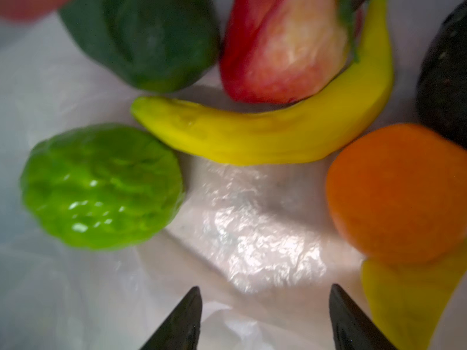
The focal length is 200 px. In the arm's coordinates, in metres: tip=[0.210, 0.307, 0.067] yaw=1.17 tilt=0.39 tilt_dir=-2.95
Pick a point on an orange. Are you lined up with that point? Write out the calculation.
Orange: pixel (406, 194)
Spot straight below the gripper: (277, 242)
Error right in the image ≈ 0.059 m
Error up in the image ≈ 0.047 m
Image right, in the arm's axes = (cos(yaw), sin(yaw)) = (cos(1.17), sin(1.17)) = (0.390, 0.921)
Image up, in the arm's axes = (-sin(yaw), cos(yaw)) = (-0.921, 0.390)
Move = error right * image right + error up * image up = 0.059 * (0.390, 0.921) + 0.047 * (-0.921, 0.390) = (-0.020, 0.073) m
New position = tip + move = (0.210, 0.307) + (-0.020, 0.073) = (0.190, 0.380) m
Length of the move = sqrt((-0.020)^2 + 0.073^2) = 0.076 m
Lined up (within 0.02 m)? 0.076 >= 0.02, so no
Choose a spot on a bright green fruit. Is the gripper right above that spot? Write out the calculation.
Bright green fruit: pixel (102, 187)
Spot straight below the gripper: (277, 242)
Error right in the image ≈ -0.075 m
Error up in the image ≈ 0.047 m
Image right, in the arm's axes = (cos(yaw), sin(yaw)) = (cos(1.17), sin(1.17)) = (0.390, 0.921)
Image up, in the arm's axes = (-sin(yaw), cos(yaw)) = (-0.921, 0.390)
Move = error right * image right + error up * image up = -0.075 * (0.390, 0.921) + 0.047 * (-0.921, 0.390) = (-0.073, -0.051) m
New position = tip + move = (0.210, 0.307) + (-0.073, -0.051) = (0.137, 0.256) m
Length of the move = sqrt((-0.073)^2 + (-0.051)^2) = 0.089 m
Lined up (within 0.02 m)? 0.089 >= 0.02, so no
